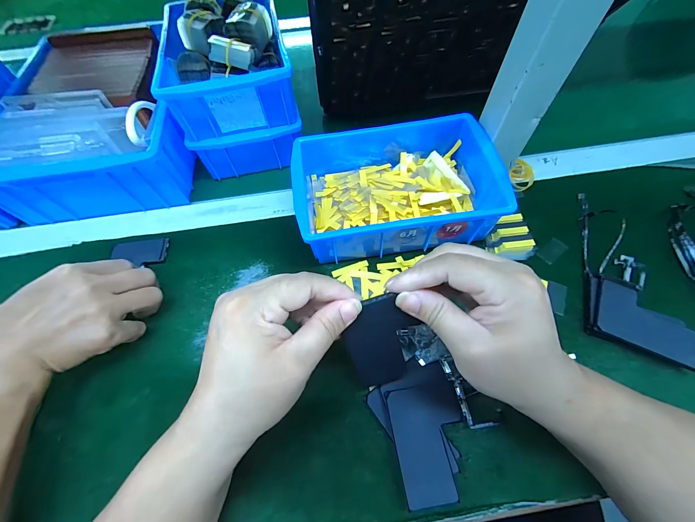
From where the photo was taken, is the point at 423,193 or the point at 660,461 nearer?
the point at 660,461

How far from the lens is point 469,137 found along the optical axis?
1.034 ft

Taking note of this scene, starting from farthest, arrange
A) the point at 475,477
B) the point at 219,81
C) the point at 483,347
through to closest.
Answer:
the point at 219,81 → the point at 475,477 → the point at 483,347

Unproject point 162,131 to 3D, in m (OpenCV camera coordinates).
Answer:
(-0.195, -0.137, 0.308)

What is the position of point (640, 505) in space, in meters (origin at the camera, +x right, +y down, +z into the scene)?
(0.172, 0.144, 0.172)

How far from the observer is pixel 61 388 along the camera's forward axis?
26.1cm

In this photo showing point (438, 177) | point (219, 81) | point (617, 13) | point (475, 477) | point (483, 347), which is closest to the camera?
point (483, 347)

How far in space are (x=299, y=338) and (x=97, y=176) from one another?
29.5 cm

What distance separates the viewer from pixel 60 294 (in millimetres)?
220

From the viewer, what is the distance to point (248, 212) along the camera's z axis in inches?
13.87

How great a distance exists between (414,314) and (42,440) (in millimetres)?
324

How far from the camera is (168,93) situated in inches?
10.81

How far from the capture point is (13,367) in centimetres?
19.3

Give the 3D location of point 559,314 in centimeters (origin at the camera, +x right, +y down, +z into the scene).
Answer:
(20.1, 5.1, 27.7)

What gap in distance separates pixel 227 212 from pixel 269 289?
0.761 ft

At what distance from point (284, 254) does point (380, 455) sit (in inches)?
8.15

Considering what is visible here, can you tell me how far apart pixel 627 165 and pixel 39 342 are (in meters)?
0.612

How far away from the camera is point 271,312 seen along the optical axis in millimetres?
154

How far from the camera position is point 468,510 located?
0.688 ft

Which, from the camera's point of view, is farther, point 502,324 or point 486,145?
point 486,145

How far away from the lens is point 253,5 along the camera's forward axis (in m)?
0.317

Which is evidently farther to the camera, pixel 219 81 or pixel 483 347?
pixel 219 81

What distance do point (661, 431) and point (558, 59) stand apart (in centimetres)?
26.2
